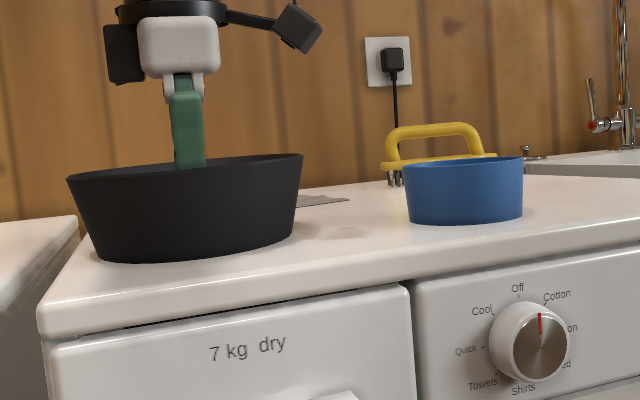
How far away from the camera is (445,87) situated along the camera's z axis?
40.78 inches

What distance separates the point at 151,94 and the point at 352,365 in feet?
2.143

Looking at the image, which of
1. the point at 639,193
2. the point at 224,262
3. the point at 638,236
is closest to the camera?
the point at 224,262

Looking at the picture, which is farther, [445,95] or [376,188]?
[445,95]

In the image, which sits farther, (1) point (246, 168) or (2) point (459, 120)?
(2) point (459, 120)

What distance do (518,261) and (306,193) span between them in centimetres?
46.8

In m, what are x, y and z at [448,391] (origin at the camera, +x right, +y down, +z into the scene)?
(0.084, 0.126, 0.379)

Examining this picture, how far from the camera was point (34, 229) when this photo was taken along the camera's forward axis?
2.208 feet

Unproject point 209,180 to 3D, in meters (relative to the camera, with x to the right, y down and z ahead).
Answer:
(-0.071, -0.013, 0.372)

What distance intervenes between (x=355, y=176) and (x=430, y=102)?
7.61 inches

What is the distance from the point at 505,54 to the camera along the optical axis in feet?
3.506

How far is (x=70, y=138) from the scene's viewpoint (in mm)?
855

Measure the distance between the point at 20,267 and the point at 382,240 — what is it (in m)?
0.270

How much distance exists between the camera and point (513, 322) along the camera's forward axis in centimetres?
37.1

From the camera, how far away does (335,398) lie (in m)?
0.348

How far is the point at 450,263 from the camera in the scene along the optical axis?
14.77 inches

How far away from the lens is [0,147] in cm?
82.8

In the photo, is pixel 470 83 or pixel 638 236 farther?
pixel 470 83

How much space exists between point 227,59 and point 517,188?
0.601m

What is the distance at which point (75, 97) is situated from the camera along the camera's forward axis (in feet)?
2.799

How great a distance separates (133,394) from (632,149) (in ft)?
3.352

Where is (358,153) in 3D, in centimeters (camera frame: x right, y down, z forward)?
(6.6, -8.0, 99.4)

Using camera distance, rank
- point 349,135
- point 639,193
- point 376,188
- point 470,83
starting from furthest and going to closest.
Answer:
point 470,83
point 349,135
point 376,188
point 639,193
